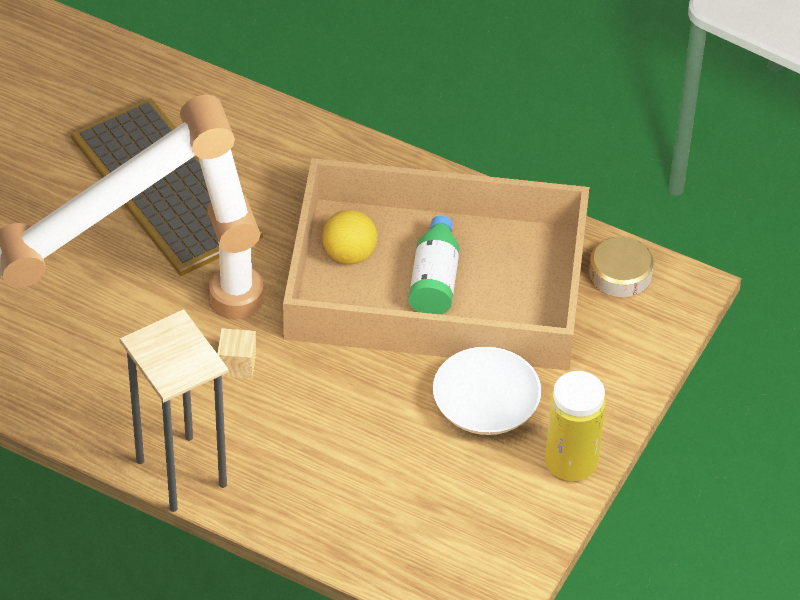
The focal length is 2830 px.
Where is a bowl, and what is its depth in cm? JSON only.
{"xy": [487, 390], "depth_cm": 369.6}
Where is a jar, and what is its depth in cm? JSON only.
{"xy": [575, 426], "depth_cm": 351.5}
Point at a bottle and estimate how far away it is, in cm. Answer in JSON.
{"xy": [435, 268], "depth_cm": 375.4}
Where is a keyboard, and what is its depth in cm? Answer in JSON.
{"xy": [166, 200], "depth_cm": 388.1}
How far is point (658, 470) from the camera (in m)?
4.748
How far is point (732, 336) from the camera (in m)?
4.937
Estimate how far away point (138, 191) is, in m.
3.516
